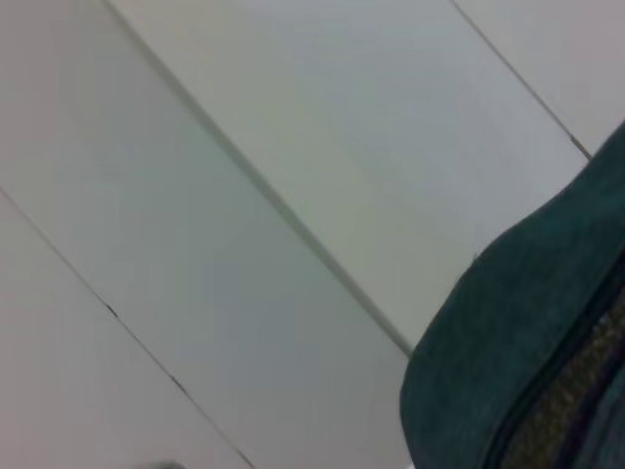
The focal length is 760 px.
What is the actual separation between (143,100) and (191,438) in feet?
1.701

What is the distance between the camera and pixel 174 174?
117.2 centimetres

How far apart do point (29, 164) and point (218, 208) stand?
289 mm

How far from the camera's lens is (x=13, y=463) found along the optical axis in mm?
1098

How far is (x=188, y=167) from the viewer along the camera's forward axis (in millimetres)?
1175

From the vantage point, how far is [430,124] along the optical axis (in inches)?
30.03

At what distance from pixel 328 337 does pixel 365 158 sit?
36.8 centimetres

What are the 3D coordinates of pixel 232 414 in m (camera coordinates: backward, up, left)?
(-1.141, -0.271, 0.121)

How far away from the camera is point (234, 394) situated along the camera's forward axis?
1.145m

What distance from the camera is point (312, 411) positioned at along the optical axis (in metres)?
1.156

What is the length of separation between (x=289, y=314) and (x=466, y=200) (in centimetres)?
44.0

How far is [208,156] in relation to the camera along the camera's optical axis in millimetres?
1180

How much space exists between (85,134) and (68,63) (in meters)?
0.113

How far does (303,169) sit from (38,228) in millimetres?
415

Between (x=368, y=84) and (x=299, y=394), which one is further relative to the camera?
(x=299, y=394)

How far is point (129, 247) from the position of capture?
3.778ft

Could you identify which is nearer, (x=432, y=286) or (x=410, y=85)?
(x=410, y=85)

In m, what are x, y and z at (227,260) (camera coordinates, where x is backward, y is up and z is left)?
(-1.168, -0.040, 0.132)

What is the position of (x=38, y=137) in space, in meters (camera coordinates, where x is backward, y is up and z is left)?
(-1.150, 0.147, 0.414)

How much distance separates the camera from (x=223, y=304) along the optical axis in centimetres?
115.9

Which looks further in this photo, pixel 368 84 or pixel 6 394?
pixel 6 394
